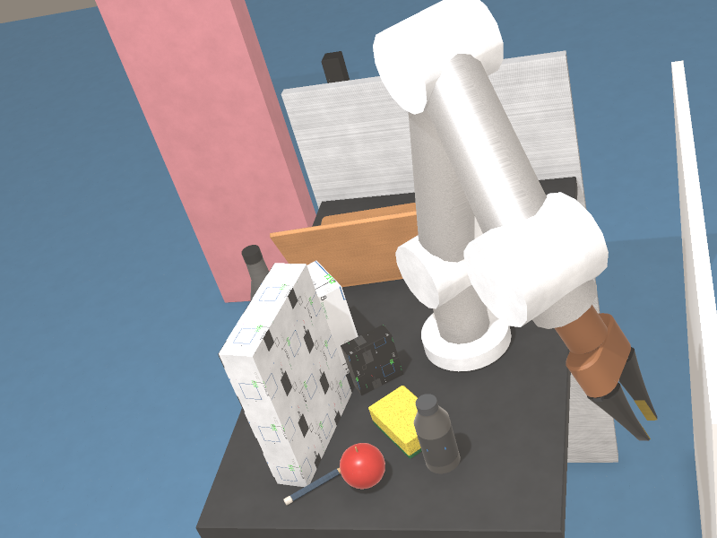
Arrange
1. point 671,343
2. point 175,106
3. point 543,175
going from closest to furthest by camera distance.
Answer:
point 543,175 < point 671,343 < point 175,106

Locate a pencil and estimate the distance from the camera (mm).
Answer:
[312,486], 1401 mm

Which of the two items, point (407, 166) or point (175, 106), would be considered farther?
point (175, 106)

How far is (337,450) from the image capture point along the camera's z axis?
1.457 m

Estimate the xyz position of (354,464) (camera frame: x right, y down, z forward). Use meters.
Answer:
(-0.006, 0.275, 1.350)

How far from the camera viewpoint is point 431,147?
1248 millimetres

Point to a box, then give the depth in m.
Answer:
(287, 373), 1.345 m

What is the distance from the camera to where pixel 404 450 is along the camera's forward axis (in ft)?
4.616

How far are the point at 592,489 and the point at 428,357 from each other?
0.969 m

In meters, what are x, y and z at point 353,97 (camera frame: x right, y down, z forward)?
(-0.010, -0.332, 1.856)

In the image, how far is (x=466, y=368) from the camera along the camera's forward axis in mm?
1514

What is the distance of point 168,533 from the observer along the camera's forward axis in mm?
2540

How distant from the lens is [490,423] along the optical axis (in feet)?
4.668

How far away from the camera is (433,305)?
145.5cm

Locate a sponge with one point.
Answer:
[398, 420]

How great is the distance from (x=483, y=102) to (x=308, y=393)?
0.524m

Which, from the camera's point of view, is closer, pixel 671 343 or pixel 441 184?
pixel 441 184

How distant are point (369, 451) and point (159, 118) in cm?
176.3

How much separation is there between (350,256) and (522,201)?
64.2 centimetres

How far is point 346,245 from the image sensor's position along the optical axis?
5.366ft
